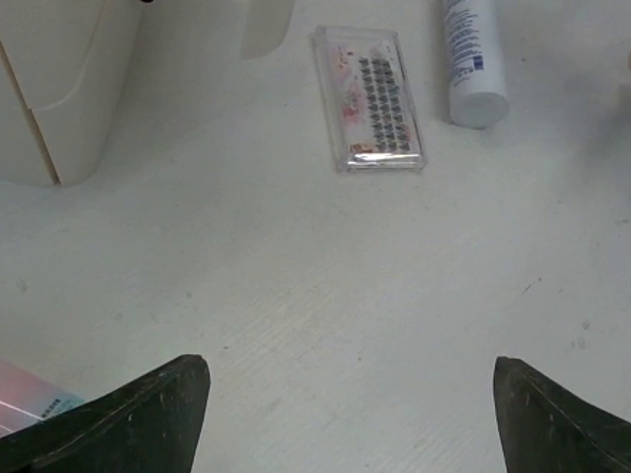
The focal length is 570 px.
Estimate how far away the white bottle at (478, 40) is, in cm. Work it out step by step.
Physical size ~ 3.8 cm
Edge pixels: (447, 42), (499, 39)
Size in the image = sqrt((499 - 447)**2 + (42 - 39)**2) = 52 px
Depth = focal length * physical size / size in the image = 570 * 3.8 / 52 = 41.7 cm
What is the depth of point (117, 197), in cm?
34.5
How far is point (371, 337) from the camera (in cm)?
36.6
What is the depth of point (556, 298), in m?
0.418
